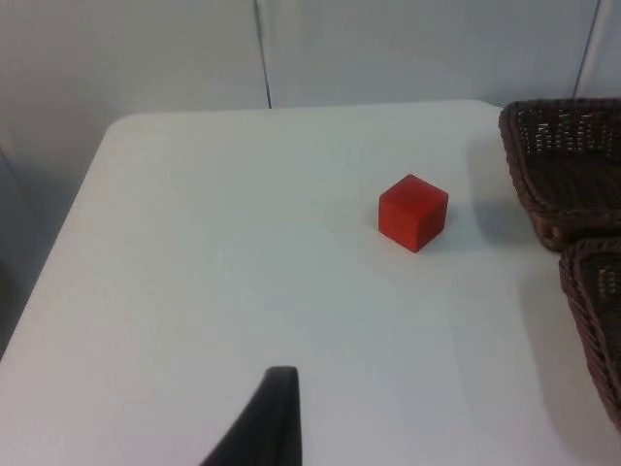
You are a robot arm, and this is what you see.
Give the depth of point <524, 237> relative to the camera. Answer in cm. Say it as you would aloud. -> sixty centimetres
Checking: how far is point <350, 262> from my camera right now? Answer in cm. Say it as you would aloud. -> fifty-nine centimetres
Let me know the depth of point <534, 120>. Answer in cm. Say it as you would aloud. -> sixty-four centimetres
